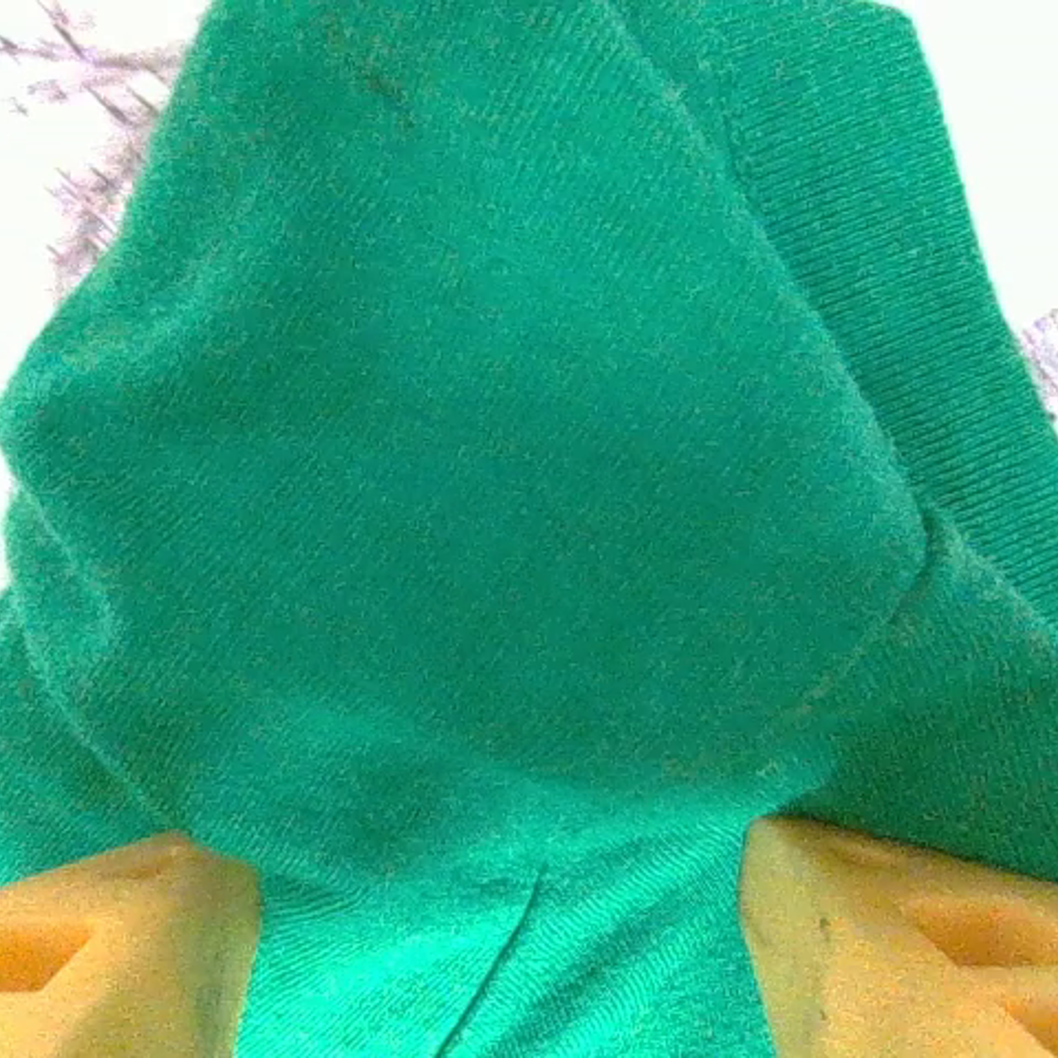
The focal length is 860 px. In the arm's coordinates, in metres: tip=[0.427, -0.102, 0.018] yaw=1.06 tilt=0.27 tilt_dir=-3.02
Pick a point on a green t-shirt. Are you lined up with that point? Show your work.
Green t-shirt: pixel (536, 457)
Where the gripper would land: (502, 856)
Gap right in the image ≈ 0.005 m
Gap up in the image ≈ 0.045 m
Image right, in the arm's axes = (cos(yaw), sin(yaw)) = (cos(1.06), sin(1.06)) = (0.489, 0.872)
Image up, in the arm's axes = (-sin(yaw), cos(yaw)) = (-0.872, 0.489)
Move = gap right · image right + gap up · image up = 0.005 · (0.489, 0.872) + 0.045 · (-0.872, 0.489) = (-0.037, 0.026) m
Goal = tip + move = (0.427, -0.102) + (-0.037, 0.026) = (0.390, -0.076) m
Length of the move = √((-0.037)² + 0.026²) = 0.045 m
Lined up (within 0.02 m)? 0.045 ≥ 0.02, so no
